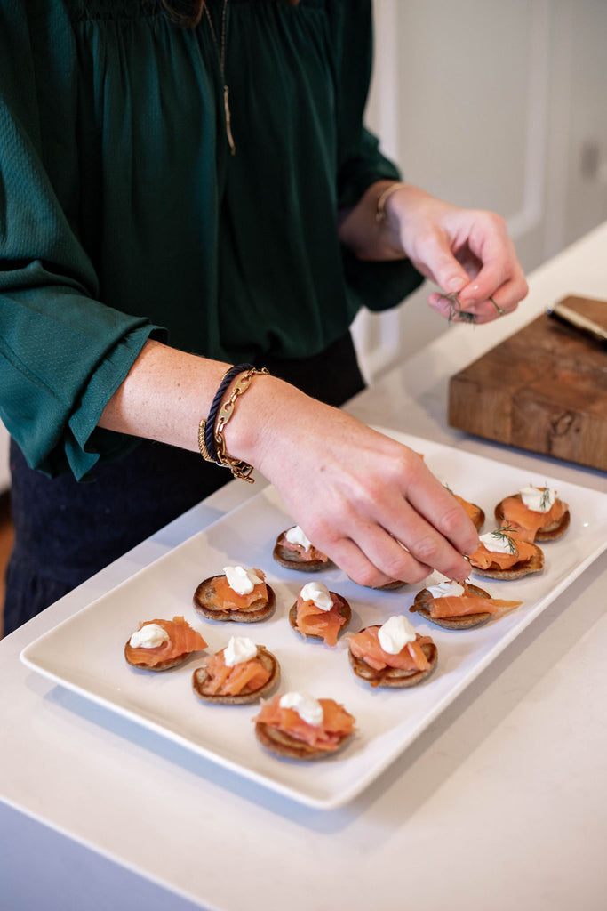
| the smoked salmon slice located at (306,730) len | 0.049 m |
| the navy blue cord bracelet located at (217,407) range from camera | 0.772 m |
